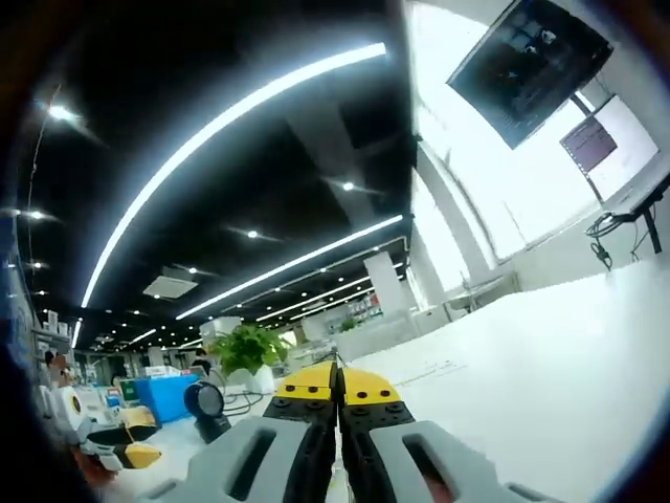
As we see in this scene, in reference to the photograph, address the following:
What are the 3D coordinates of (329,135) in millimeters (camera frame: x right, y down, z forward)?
(-211, -1407, 2252)

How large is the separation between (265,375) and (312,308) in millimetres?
4797

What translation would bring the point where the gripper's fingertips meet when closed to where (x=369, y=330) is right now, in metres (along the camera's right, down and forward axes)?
(0.105, 0.333, 1.036)

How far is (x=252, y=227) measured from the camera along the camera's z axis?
10.430 feet

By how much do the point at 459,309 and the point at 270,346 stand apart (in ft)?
7.04

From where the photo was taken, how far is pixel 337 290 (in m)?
5.43

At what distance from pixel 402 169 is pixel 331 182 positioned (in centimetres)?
113.5

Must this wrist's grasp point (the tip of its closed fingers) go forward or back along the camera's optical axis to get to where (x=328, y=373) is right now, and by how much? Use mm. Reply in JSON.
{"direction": "back", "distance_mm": 34}

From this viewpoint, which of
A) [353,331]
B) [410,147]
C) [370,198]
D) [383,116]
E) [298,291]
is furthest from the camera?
[298,291]

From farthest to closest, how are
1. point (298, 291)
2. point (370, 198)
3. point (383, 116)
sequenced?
point (298, 291) → point (370, 198) → point (383, 116)

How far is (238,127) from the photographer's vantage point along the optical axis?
1.74 metres

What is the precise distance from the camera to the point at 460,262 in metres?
2.87

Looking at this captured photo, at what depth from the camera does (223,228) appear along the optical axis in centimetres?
293.0

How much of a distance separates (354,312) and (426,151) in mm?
4014

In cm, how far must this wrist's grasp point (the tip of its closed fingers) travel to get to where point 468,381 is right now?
28.5

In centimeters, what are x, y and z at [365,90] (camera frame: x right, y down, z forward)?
(19.1, -177.2, 184.0)

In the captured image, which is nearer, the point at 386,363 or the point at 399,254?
the point at 386,363

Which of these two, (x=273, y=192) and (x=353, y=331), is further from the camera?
(x=273, y=192)

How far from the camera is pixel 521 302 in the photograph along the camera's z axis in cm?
58.5

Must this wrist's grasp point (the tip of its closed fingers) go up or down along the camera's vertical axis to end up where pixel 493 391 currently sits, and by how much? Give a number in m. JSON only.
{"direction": "down", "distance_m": 0.124}

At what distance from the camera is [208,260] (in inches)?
133.02

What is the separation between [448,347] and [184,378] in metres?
0.87

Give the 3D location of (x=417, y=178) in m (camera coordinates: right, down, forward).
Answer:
(1.092, -1.267, 3.221)

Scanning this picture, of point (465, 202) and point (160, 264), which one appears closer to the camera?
point (465, 202)

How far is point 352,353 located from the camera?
1125 mm

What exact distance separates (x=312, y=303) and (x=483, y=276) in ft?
13.72

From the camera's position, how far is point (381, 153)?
273.9 centimetres
